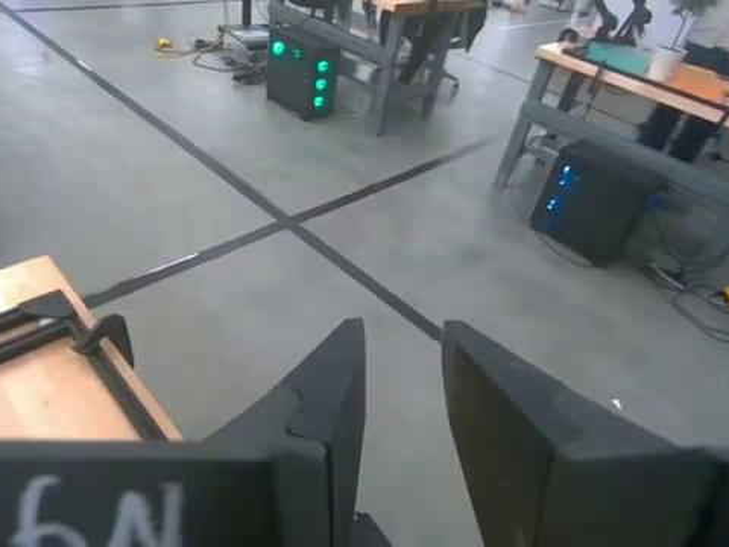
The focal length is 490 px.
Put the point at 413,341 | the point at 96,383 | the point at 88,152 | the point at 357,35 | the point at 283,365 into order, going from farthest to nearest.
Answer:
the point at 357,35 > the point at 88,152 > the point at 413,341 > the point at 283,365 > the point at 96,383

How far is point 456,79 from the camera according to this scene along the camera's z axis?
14.741ft

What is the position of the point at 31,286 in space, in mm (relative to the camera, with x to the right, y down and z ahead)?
(-524, 20, 754)

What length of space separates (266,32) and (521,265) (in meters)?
3.25

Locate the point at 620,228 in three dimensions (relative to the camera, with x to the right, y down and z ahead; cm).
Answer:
(133.8, -23.5, 261.5)

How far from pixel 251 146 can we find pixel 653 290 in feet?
8.18

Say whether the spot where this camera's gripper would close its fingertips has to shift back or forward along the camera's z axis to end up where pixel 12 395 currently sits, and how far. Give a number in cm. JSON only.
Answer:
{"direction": "forward", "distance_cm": 50.4}

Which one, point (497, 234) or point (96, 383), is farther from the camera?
point (497, 234)

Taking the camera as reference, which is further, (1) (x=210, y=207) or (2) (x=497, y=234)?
(2) (x=497, y=234)

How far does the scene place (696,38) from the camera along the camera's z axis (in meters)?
2.73

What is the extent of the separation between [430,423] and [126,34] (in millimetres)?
4492

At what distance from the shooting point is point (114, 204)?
7.988ft

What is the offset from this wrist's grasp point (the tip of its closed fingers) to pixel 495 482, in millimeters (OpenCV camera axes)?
(13, 14, -33)

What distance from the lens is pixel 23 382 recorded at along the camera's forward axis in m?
0.63

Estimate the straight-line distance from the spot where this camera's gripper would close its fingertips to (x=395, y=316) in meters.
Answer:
2.06

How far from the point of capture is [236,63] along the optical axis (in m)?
4.13

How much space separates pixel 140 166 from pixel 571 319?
2.43 metres

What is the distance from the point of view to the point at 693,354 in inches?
91.11

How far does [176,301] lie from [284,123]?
1908mm

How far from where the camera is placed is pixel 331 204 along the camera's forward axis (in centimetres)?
278.0

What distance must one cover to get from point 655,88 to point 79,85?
3.59 m

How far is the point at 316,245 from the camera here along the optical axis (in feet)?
8.09

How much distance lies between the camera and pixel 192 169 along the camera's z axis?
2.81 meters

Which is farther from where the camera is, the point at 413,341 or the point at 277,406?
the point at 413,341

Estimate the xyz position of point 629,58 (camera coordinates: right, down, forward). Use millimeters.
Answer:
(1399, -1136, 2626)

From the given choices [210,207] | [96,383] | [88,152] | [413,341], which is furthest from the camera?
[88,152]

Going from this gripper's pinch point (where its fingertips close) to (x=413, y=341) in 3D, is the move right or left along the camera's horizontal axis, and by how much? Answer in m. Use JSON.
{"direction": "right", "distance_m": 0.196}
